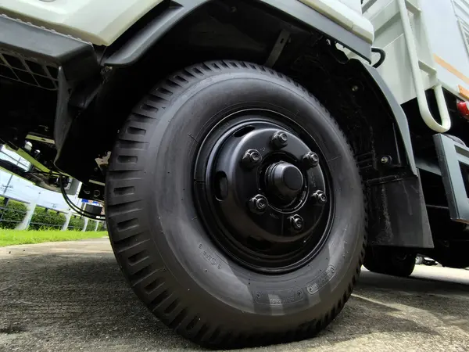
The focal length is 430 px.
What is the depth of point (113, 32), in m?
1.064
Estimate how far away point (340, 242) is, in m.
1.338
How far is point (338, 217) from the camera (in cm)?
137.3
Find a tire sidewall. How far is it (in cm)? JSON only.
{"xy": [189, 227], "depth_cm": 111.4}
